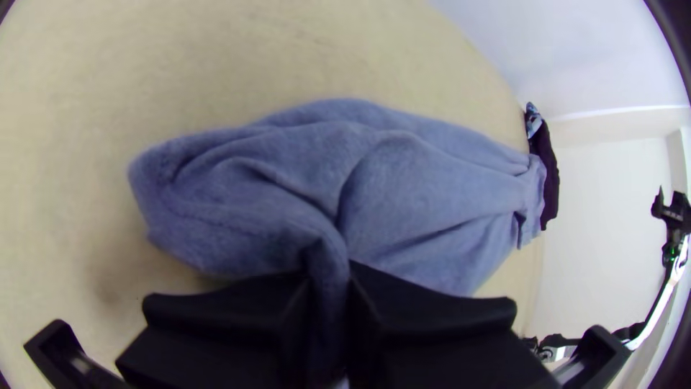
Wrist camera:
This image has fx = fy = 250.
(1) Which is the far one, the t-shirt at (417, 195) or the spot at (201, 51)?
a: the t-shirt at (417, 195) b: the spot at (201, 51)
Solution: a
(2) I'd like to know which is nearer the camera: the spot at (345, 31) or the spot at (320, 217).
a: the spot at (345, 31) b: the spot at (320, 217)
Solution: b
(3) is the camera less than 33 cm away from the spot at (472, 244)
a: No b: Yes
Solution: b
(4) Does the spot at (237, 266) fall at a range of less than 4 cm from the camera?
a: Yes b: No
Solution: b
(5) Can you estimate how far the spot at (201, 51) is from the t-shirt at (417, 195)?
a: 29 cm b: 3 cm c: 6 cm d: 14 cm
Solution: d
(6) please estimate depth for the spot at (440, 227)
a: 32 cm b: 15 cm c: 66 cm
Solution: b
